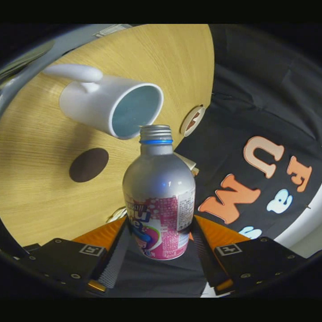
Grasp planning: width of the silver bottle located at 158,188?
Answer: approximately 6.2 cm
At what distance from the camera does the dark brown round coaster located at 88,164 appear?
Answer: approximately 26.2 cm
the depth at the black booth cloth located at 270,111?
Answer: approximately 70.7 cm
